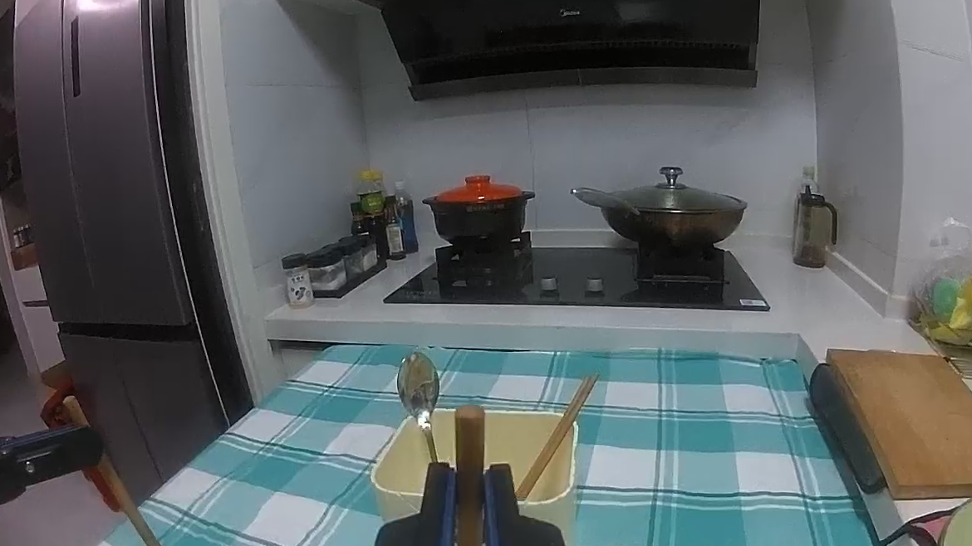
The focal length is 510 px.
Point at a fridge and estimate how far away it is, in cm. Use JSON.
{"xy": [135, 338], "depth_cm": 114.7}
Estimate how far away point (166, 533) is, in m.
0.503
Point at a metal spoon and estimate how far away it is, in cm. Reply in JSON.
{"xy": [416, 380], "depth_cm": 47.0}
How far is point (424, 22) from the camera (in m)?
1.037
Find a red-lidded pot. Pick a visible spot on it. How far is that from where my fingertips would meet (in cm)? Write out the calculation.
Where the fingertips would meet: at (469, 482), depth: about 12.9 cm
Red-lidded pot: at (481, 211), depth: about 105.0 cm
Ahead = object depth - fingertip depth = 105.0 - 12.9 = 92.1 cm
Right of the fingertips: about 3.2 cm
Down from the fingertips: about -31.1 cm
Total distance = sqrt(ahead^2 + right^2 + down^2) = sqrt(92.1^2 + 3.2^2 + (-31.1)^2) = 97.3 cm
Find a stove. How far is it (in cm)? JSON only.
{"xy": [707, 279], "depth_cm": 93.7}
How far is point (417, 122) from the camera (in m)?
1.345
